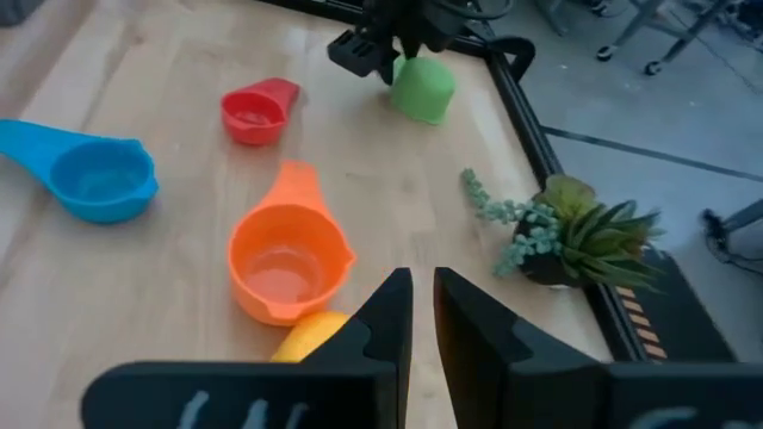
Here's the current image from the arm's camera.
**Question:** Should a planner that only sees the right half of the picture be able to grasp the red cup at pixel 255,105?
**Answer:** no

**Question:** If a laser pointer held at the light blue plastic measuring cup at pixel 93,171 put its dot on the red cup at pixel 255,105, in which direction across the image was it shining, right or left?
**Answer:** right

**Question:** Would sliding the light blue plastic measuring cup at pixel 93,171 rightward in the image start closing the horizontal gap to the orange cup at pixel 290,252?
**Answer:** yes

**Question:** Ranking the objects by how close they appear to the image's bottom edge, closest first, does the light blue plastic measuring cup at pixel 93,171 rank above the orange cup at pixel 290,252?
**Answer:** no

